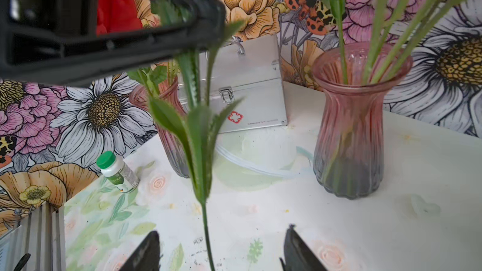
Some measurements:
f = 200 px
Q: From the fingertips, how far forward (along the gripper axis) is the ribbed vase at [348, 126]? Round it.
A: 0.17 m.
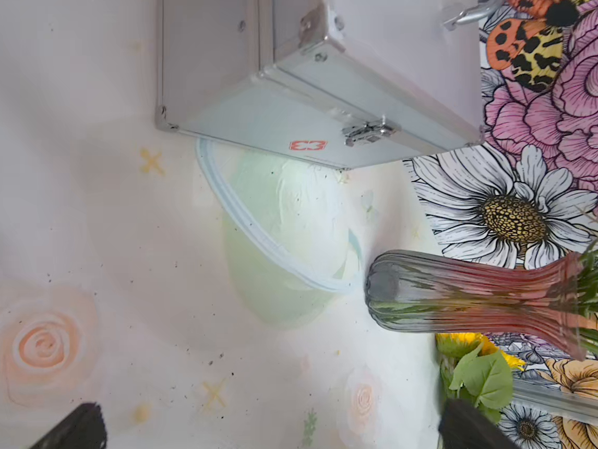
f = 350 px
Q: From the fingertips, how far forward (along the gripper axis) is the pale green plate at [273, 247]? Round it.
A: 0.24 m.
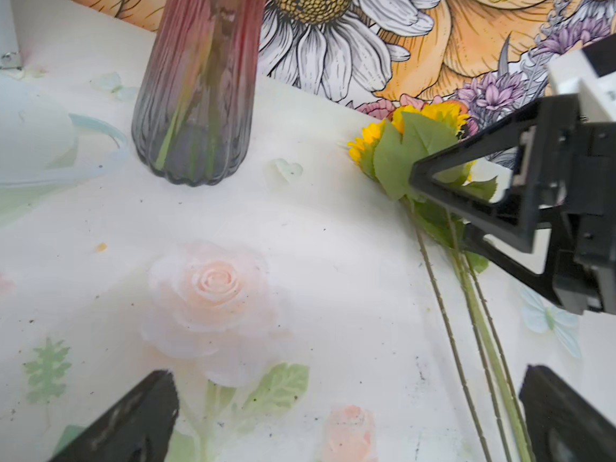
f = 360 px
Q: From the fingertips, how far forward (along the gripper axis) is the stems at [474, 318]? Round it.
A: 0.23 m.
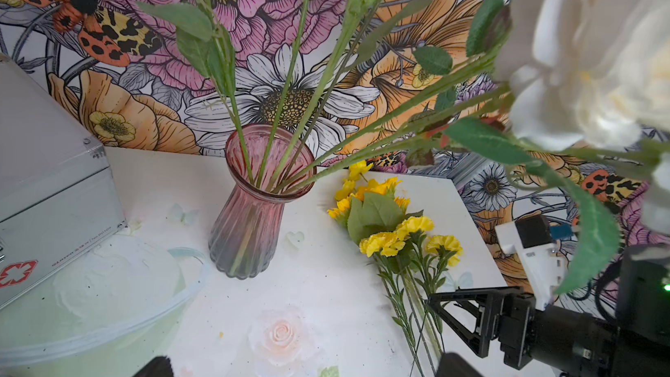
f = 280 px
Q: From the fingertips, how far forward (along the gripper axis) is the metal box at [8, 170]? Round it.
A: 0.18 m.
